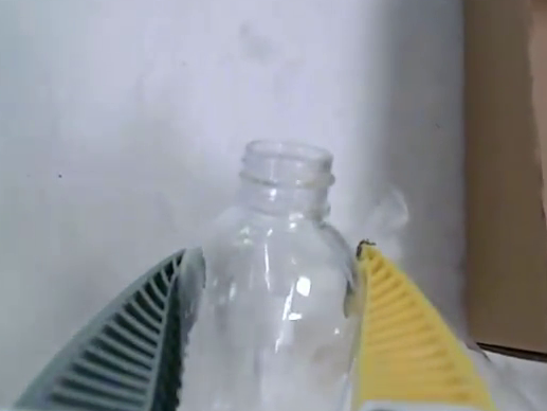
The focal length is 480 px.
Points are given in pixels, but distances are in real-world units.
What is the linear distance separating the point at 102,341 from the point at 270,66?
158mm

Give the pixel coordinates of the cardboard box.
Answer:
(509, 145)

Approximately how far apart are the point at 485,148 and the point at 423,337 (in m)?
0.113

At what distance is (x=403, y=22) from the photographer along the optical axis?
0.227 m

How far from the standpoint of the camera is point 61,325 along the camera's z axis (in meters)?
0.187

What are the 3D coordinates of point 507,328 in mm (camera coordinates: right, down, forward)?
(75, 40, 159)

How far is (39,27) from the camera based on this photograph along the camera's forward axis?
8.87 inches

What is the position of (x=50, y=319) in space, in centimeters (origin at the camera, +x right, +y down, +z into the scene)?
(-8.8, 4.5, 18.8)

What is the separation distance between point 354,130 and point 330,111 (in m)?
0.014

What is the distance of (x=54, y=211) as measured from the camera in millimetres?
200

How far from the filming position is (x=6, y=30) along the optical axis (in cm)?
22.5

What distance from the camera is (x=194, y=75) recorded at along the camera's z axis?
21.9 cm

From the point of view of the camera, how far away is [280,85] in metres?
0.218

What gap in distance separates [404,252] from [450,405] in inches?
4.52

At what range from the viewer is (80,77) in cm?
21.8
